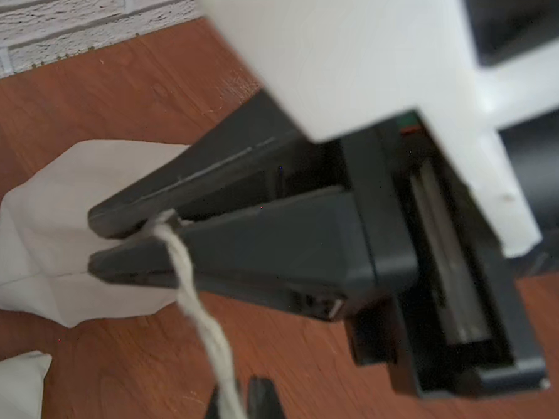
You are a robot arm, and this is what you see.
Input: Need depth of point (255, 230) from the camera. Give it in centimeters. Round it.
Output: 11
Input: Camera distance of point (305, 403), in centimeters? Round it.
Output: 35
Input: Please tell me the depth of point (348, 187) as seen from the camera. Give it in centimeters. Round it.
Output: 11
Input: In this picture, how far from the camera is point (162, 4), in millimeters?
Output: 562
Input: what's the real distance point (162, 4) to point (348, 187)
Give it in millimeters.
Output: 558
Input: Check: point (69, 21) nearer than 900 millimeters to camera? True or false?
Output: True
